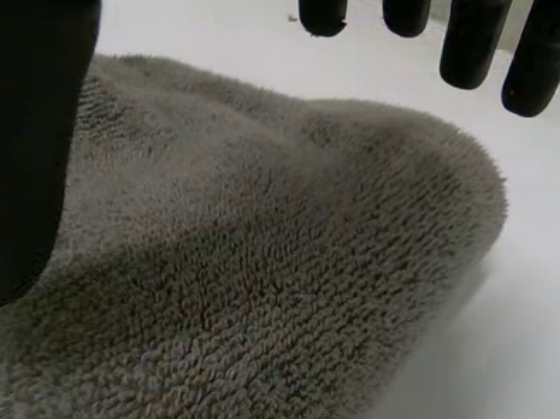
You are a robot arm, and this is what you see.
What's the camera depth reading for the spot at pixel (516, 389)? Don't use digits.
twenty-one centimetres
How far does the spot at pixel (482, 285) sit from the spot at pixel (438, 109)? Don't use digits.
twenty-one centimetres
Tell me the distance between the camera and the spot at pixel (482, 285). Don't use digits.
twenty-six centimetres
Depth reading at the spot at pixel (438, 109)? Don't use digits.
forty-four centimetres
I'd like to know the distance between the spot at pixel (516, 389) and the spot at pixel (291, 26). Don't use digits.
forty-three centimetres
